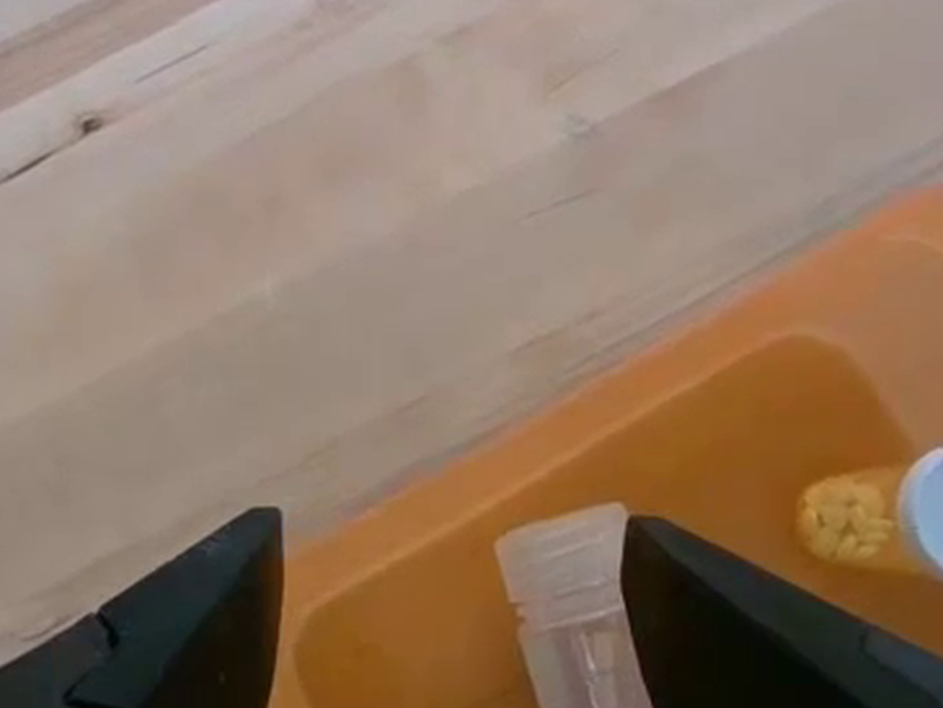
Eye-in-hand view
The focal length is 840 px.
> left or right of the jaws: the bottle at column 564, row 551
I'm going with right.
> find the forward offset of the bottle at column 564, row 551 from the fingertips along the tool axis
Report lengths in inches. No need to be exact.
Around 3 in to go.
